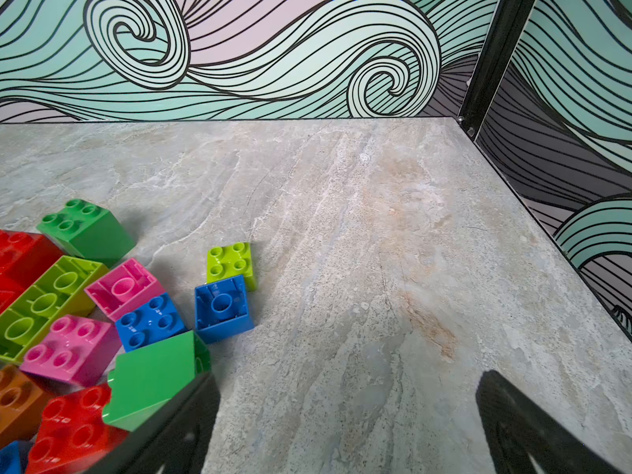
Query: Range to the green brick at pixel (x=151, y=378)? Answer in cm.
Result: 15.0 cm.
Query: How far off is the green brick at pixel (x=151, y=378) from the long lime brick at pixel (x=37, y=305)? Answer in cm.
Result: 11.0 cm.
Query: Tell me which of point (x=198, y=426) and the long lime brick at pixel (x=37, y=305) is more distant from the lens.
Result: The long lime brick at pixel (x=37, y=305).
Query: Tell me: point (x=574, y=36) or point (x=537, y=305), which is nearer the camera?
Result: Point (x=537, y=305).
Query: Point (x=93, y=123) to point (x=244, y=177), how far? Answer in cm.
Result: 23.9 cm.
